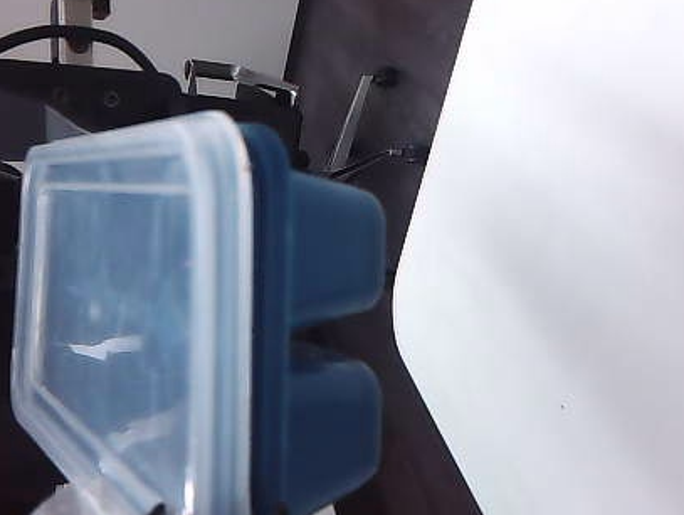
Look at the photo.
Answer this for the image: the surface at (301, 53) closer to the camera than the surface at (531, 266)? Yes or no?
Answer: no
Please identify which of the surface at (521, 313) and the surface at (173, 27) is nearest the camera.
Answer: the surface at (521, 313)
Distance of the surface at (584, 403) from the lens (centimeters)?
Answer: It's roughly 34.6cm from the lens.
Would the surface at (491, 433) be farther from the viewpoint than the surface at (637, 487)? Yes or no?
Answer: yes
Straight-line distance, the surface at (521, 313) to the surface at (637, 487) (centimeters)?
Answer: Around 10.7cm, point to point.
